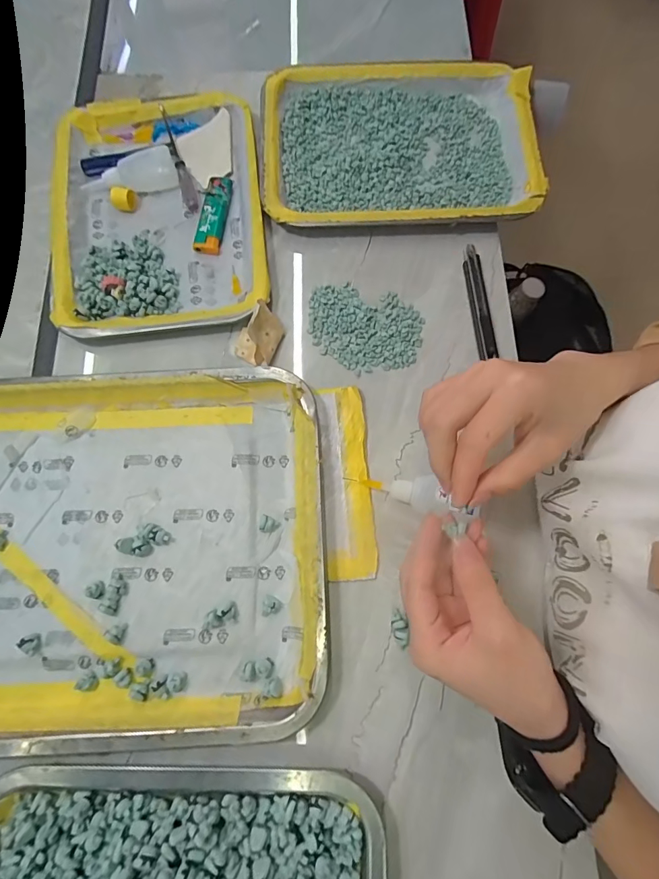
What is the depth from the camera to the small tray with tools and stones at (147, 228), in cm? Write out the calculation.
Edges: (160, 102), (160, 332)
Actual size across the line of sight ≈ 22.4 cm
Size in pixels = 332 − 102 = 230 px
Focal length ≈ 420 px
Distance from the camera = focal length × actual size / size in pixels = 420 × 22.4 / 230 = 40.9 cm
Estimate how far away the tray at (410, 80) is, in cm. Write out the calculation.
Edges: (262, 148), (536, 139)
Actual size across the line of sight ≈ 26.9 cm
Size in pixels = √((536 − 262)² + (148 − 139)²) = 274 px
Distance from the camera = focal length × actual size / size in pixels = 420 × 26.9 / 274 = 41.2 cm
